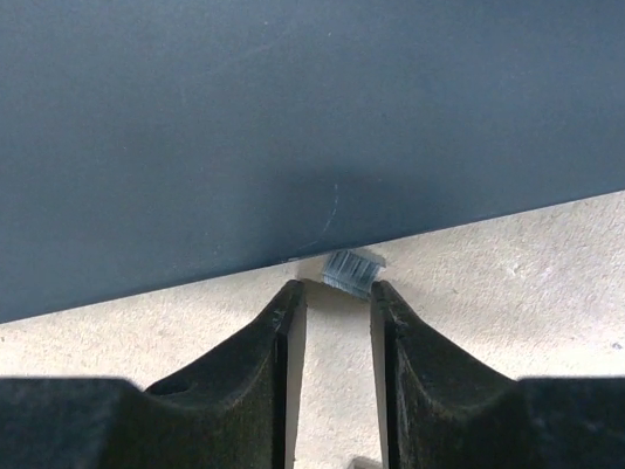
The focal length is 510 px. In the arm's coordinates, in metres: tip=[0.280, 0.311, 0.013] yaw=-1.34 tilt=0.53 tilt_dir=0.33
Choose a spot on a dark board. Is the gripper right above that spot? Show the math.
Dark board: at (142, 119)
Where the gripper would land: (337, 287)
Error right in the picture ≈ -0.031 m
Error up in the picture ≈ 0.056 m
Picture right, in the arm's axes = (cos(yaw), sin(yaw)) = (cos(-1.34), sin(-1.34)) = (0.229, -0.973)
Picture up, in the arm's axes = (-sin(yaw), cos(yaw)) = (0.973, 0.229)
Move = error right * picture right + error up * picture up = -0.031 * (0.229, -0.973) + 0.056 * (0.973, 0.229) = (0.047, 0.043) m
New position = tip + move = (0.280, 0.311) + (0.047, 0.043) = (0.327, 0.354) m
Length of the move = sqrt(0.047^2 + 0.043^2) = 0.064 m
Lined up (within 0.02 m)? 0.064 >= 0.02, so no
